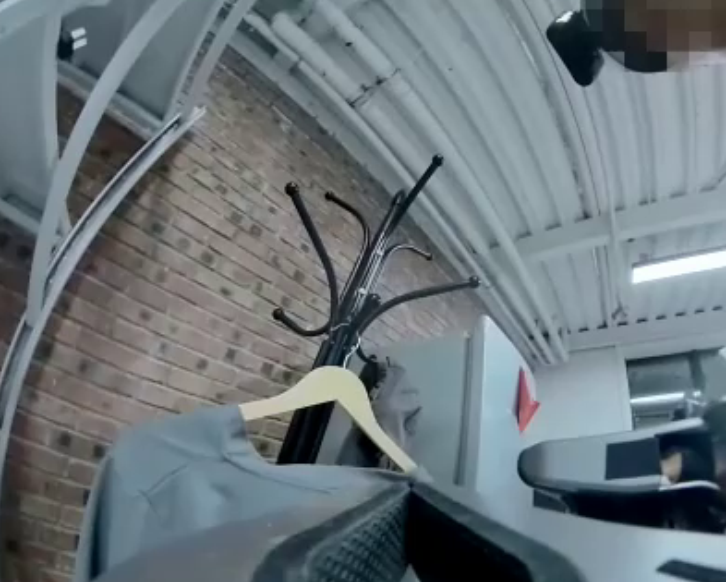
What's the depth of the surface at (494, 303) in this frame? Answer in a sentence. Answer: Measured from the camera, the surface at (494, 303) is 2.295 m away.
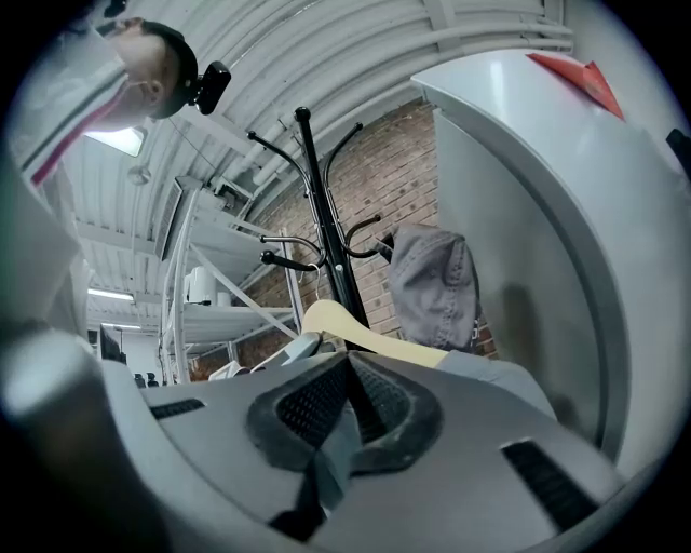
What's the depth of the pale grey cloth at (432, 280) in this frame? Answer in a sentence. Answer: Measured from the camera, the pale grey cloth at (432, 280) is 0.184 m away.
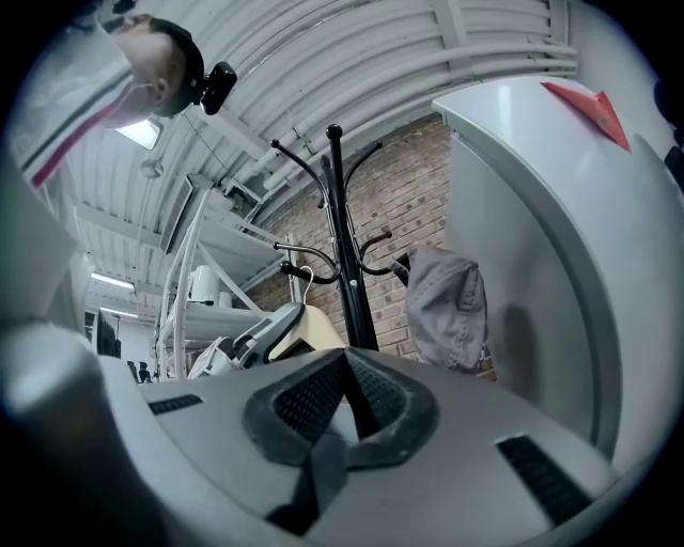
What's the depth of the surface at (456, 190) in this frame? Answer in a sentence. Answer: Measured from the camera, the surface at (456, 190) is 0.307 m away.
